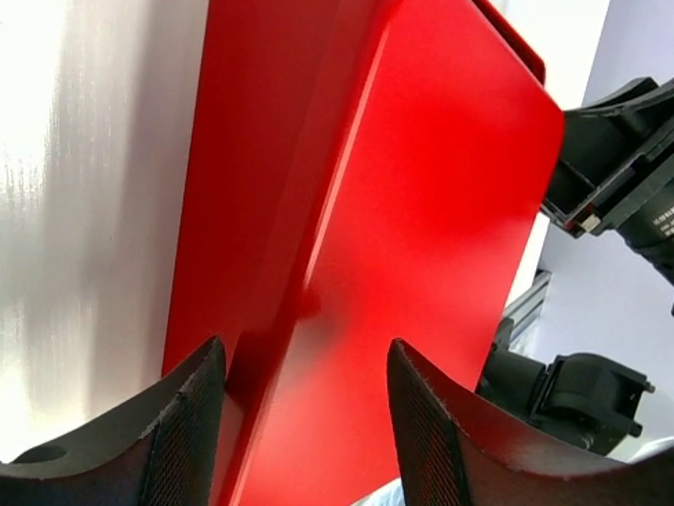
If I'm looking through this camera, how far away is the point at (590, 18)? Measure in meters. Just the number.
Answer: 0.581
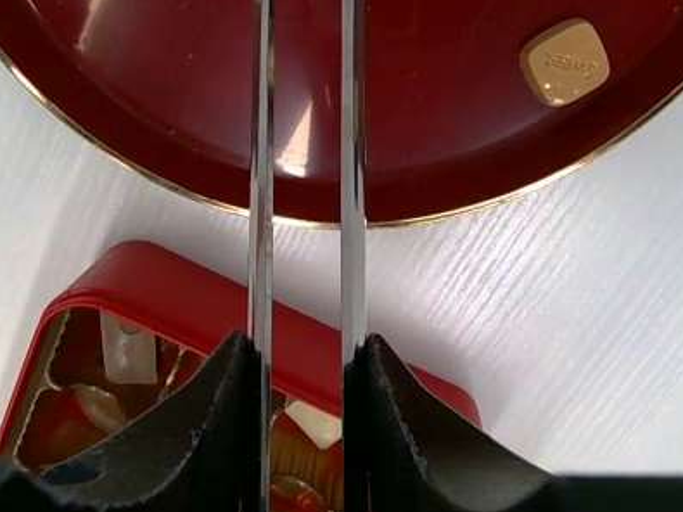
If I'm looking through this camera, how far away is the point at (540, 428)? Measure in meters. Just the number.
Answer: 0.303
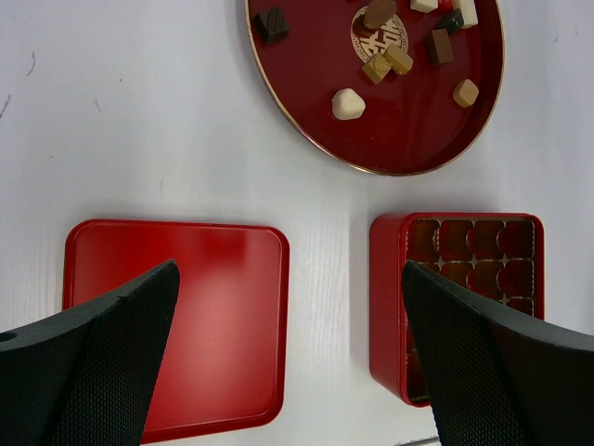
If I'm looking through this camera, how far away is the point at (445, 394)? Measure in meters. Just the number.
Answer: 0.109
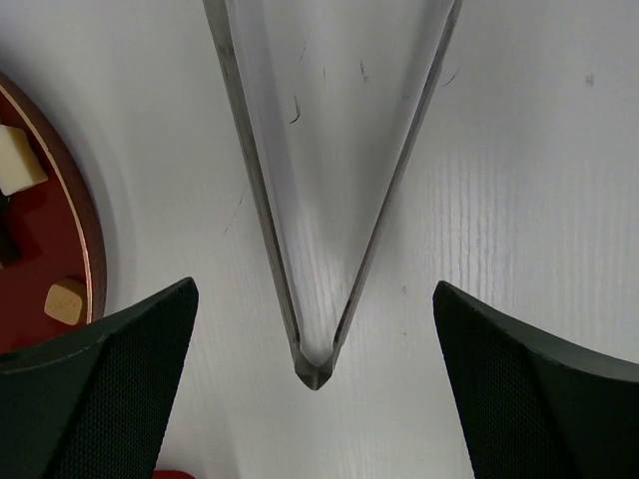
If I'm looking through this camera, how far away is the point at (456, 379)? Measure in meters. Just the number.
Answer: 0.123
